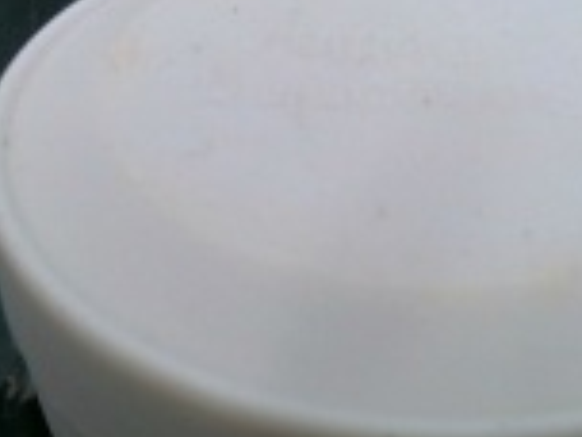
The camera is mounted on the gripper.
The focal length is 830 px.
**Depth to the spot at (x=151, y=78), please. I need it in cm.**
7.1

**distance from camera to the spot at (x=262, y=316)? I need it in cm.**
5.6

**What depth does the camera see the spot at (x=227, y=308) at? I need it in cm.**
5.6

